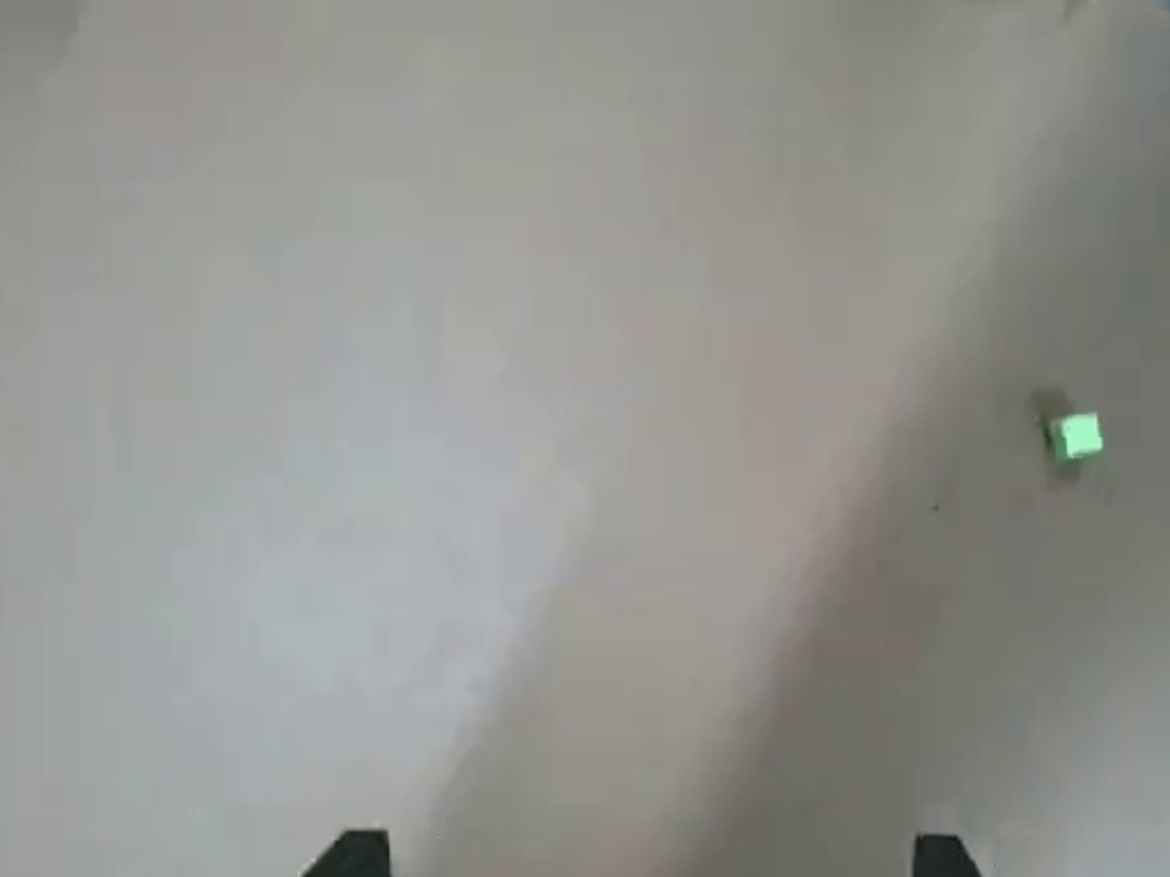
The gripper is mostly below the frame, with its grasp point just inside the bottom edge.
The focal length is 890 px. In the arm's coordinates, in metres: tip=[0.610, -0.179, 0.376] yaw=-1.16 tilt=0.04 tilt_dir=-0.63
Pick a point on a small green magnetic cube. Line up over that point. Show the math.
Small green magnetic cube: at (1074, 433)
Where the gripper would land: (681, 577)
Error right in the picture: about 0.227 m
Error up in the picture: about 0.082 m
Picture right, in the arm's axes = (cos(yaw), sin(yaw)) = (cos(-1.16), sin(-1.16)) = (0.399, -0.917)
Picture up, in the arm's axes = (-sin(yaw), cos(yaw)) = (0.917, 0.399)
Move = error right * picture right + error up * picture up = 0.227 * (0.399, -0.917) + 0.082 * (0.917, 0.399) = (0.166, -0.175) m
New position = tip + move = (0.610, -0.179) + (0.166, -0.175) = (0.776, -0.354) m
Length of the move = sqrt(0.166^2 + (-0.175)^2) = 0.241 m
Already lined up (within 0.02 m)? 0.241 >= 0.02, so no
